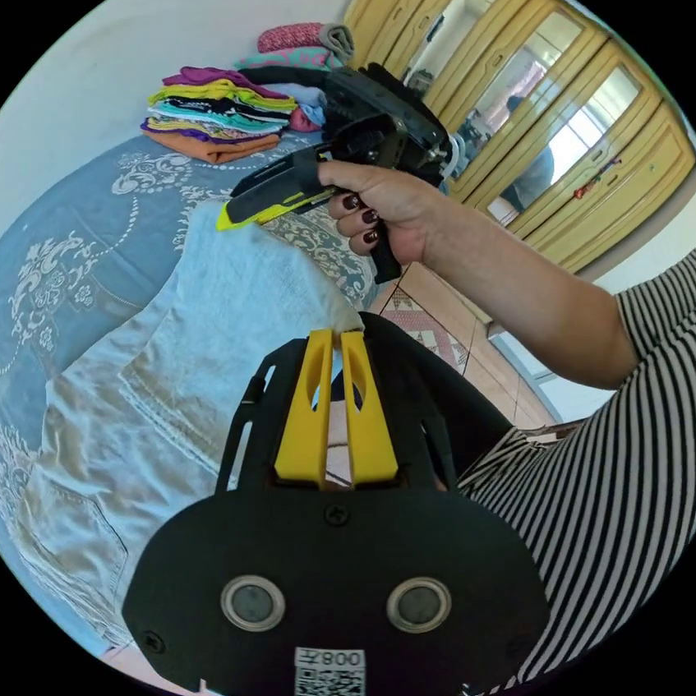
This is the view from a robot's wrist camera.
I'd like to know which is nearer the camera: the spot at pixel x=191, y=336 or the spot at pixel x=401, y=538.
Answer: The spot at pixel x=401, y=538, I think.
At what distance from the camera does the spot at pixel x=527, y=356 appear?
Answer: That's 182.2 centimetres.
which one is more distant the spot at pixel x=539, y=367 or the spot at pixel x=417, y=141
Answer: Looks like the spot at pixel x=539, y=367.
